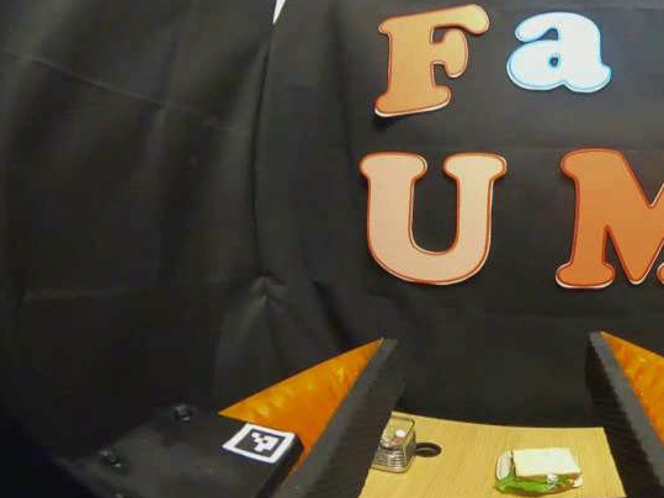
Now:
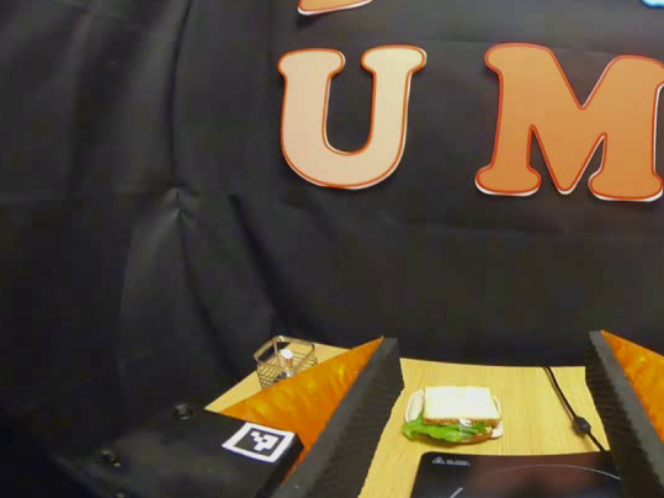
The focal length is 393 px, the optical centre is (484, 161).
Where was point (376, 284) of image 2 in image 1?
[461, 365]
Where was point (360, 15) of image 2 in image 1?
[437, 118]
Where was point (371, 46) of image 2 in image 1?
[452, 152]
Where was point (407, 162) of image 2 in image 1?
[491, 261]
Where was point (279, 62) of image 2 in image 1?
[360, 163]
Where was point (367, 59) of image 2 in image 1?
[449, 166]
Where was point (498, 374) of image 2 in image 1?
[573, 435]
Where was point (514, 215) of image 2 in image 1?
[590, 303]
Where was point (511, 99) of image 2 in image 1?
[587, 202]
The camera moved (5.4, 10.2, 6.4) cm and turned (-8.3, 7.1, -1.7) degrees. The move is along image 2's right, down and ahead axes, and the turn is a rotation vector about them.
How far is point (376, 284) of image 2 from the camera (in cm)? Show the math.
In image 1: (461, 365)
Lens distortion: too large to triangulate
Depth ≈ 69.3 cm
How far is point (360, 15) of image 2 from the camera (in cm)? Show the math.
In image 1: (437, 118)
Lens distortion: too large to triangulate
Depth ≈ 70.5 cm
